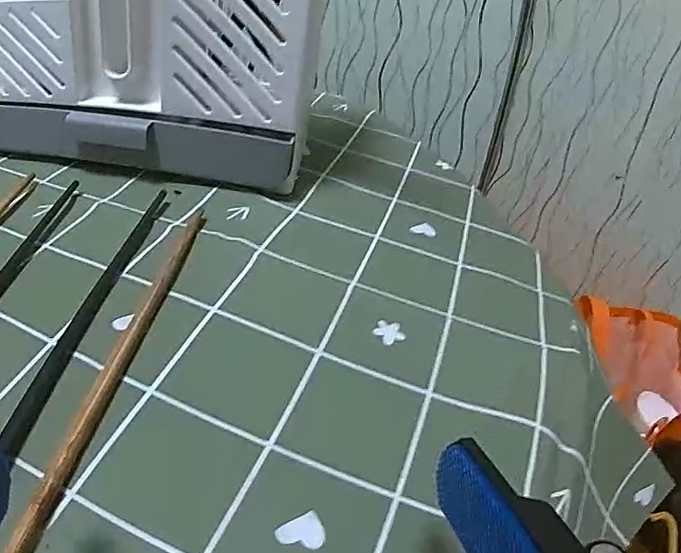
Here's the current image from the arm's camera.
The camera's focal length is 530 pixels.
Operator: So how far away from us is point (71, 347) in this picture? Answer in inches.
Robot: Maybe 7.4 inches.
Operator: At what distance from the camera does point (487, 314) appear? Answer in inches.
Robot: Somewhere near 10.1 inches.
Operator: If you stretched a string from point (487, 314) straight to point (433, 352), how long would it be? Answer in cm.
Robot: ~4.4 centimetres
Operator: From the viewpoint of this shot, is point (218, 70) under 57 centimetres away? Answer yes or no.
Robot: Yes.
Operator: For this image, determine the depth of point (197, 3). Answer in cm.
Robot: It's about 24.2 centimetres away.
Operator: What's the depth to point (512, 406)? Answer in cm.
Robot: 21.0 centimetres.
